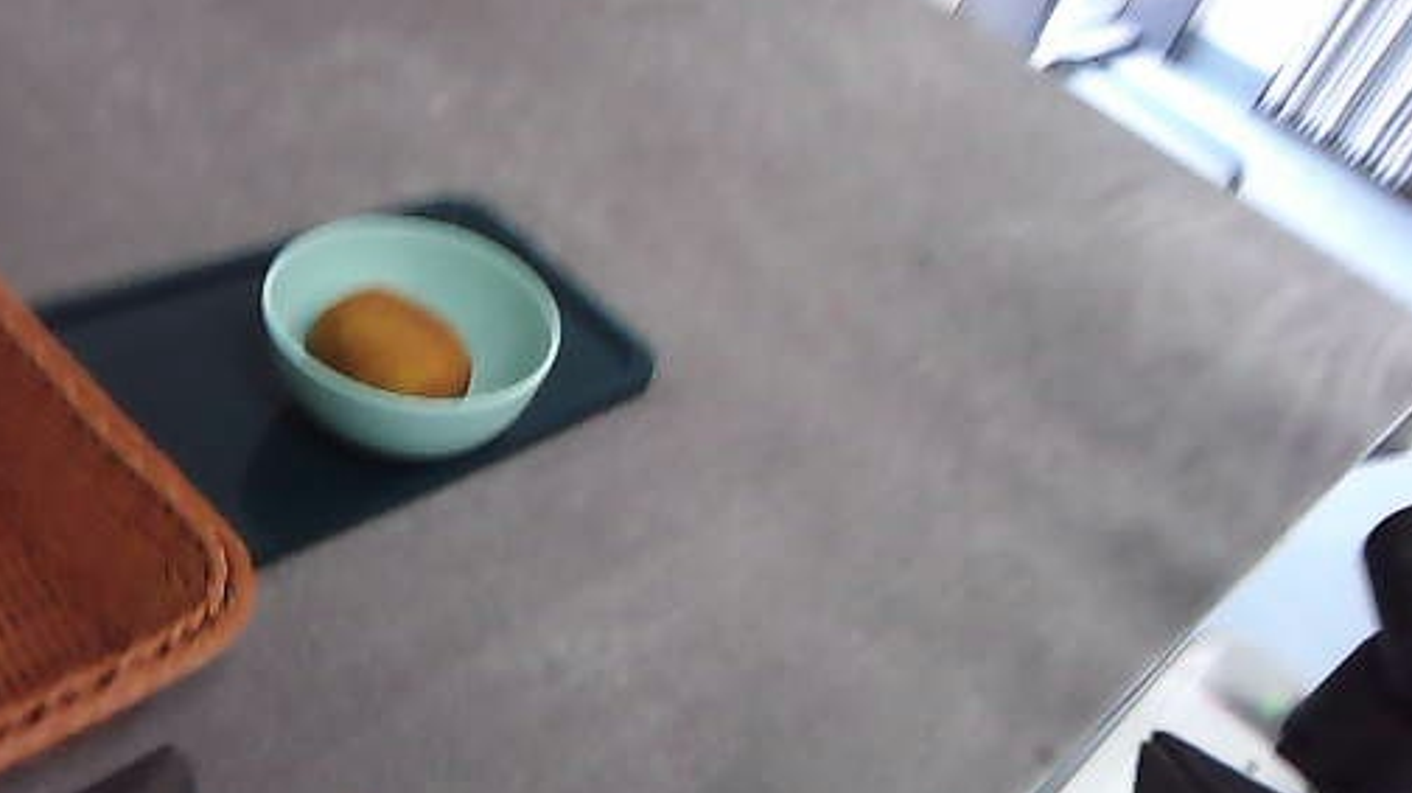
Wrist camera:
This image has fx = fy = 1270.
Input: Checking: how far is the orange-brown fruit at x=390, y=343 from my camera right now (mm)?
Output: The distance between the lens and the orange-brown fruit at x=390, y=343 is 525 mm.
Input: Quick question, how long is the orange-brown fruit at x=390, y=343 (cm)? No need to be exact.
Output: In the real world, the longest dimension of the orange-brown fruit at x=390, y=343 is about 7 cm.
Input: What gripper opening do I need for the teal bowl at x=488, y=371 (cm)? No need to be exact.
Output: The physical width of the teal bowl at x=488, y=371 comes out to 12 cm.
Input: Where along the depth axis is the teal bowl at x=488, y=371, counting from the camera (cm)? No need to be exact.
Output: The distance between the lens and the teal bowl at x=488, y=371 is 57 cm.
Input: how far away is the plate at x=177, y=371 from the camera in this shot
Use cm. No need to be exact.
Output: The camera is separated from the plate at x=177, y=371 by 54 cm.
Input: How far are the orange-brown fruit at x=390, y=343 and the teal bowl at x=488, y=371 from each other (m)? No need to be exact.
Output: A straight line from the orange-brown fruit at x=390, y=343 to the teal bowl at x=488, y=371 would be 0.06 m long.
